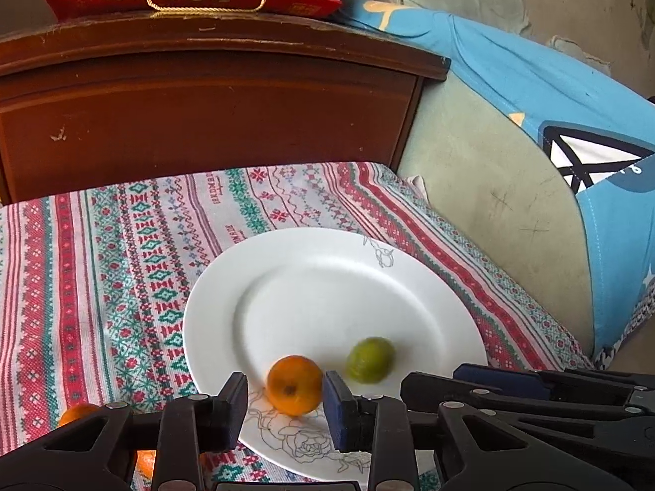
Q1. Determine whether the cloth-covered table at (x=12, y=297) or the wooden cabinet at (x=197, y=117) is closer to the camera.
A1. cloth-covered table

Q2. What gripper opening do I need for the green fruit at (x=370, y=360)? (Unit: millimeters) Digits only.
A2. 28

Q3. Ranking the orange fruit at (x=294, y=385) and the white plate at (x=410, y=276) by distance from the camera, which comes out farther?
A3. white plate

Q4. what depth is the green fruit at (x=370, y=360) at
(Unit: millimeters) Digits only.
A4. 207

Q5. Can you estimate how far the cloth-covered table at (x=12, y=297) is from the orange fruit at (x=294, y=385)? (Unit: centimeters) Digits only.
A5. 21.2

